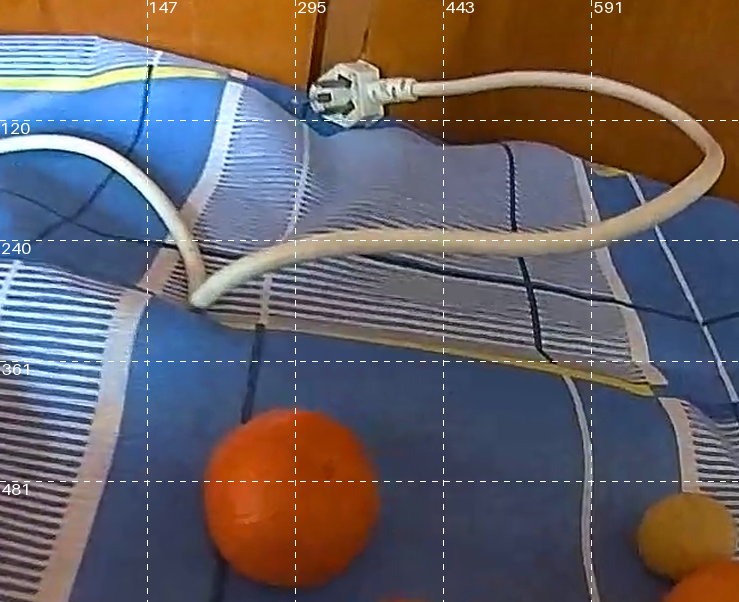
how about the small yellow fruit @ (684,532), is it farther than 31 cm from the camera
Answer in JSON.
{"value": false}
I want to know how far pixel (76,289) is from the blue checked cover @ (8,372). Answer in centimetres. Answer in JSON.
{"value_cm": 3.0}
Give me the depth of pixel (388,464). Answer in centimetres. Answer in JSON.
{"value_cm": 18.0}
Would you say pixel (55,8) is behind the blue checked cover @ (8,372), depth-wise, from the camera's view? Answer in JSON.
{"value": true}
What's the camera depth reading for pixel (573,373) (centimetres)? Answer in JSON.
{"value_cm": 22.2}
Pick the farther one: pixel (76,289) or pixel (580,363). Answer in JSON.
{"value": "pixel (580,363)"}
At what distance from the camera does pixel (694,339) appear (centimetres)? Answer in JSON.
{"value_cm": 25.9}
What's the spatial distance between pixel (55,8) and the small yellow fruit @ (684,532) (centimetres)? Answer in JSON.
{"value_cm": 34.8}
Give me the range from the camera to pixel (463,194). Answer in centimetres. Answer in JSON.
{"value_cm": 28.7}
